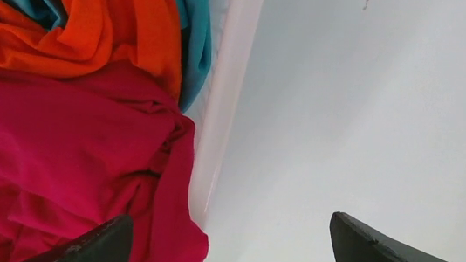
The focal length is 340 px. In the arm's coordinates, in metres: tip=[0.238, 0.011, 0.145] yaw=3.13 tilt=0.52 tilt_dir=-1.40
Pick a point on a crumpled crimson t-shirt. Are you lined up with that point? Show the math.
Crumpled crimson t-shirt: pixel (58, 160)
Going straight down, the gripper lands at: (249, 141)
Gap right in the picture ≈ -0.086 m
Gap up in the picture ≈ 0.021 m (measured parallel to the ground, though from here the point appears below the landing spot)
Picture right, in the arm's axes = (cos(yaw), sin(yaw)) = (cos(3.13), sin(3.13)) = (-1.000, 0.012)
Picture up, in the arm's axes = (-sin(yaw), cos(yaw)) = (-0.012, -1.000)
Move = gap right · picture right + gap up · picture up = -0.086 · (-1.000, 0.012) + 0.021 · (-0.012, -1.000) = (0.086, -0.022) m
Goal = tip + move = (0.238, 0.011) + (0.086, -0.022) = (0.324, -0.011) m
Length of the move = √(0.086² + (-0.022)²) = 0.089 m
Lined up (within 0.02 m)? 0.089 ≥ 0.02, so no
